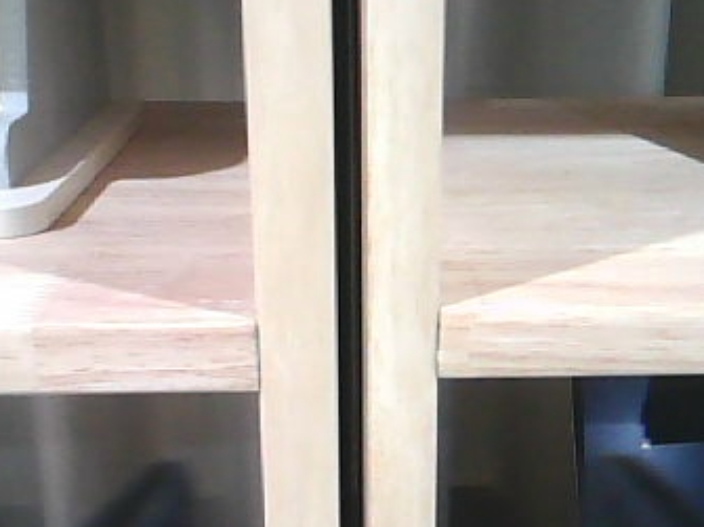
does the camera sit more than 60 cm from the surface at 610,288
nope

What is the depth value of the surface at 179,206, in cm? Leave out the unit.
35.0

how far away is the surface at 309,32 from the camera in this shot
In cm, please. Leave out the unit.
21.0

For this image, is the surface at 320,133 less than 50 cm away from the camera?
yep

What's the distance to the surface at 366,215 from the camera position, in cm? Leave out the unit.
22.6

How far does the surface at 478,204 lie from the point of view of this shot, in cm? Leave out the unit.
34.1

